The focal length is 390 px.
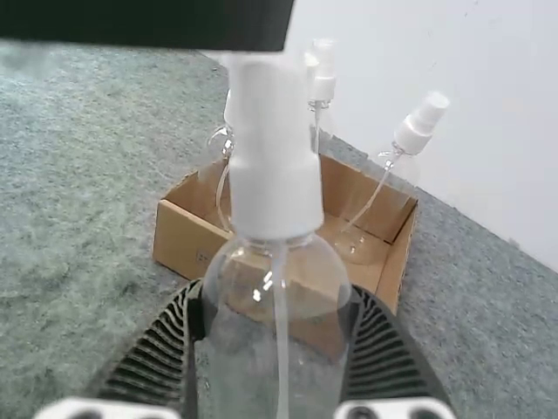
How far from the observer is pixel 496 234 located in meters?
0.42

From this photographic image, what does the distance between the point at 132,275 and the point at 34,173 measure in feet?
0.40

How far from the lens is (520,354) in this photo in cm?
27.5

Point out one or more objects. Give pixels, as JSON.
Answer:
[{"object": "clear bottle", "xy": [275, 350]}, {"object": "dark bar", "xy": [175, 21]}]

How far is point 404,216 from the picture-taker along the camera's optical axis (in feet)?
1.11

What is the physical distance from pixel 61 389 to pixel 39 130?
0.764 ft

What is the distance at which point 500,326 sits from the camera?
0.29m

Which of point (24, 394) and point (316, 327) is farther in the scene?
point (24, 394)

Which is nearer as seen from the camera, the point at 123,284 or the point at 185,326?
the point at 185,326

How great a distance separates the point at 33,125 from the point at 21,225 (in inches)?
4.83

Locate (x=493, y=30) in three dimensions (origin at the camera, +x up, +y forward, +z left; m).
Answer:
(0.161, 0.357, -0.196)

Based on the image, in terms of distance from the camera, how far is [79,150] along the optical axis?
0.33 metres

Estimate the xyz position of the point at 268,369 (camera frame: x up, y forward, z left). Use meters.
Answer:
(-0.045, 0.112, 0.002)

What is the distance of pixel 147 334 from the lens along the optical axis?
103mm

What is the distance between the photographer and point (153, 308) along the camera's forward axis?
23.7cm

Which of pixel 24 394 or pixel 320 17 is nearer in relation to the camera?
pixel 24 394

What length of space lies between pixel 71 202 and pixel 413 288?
26.0 centimetres

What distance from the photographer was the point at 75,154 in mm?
326
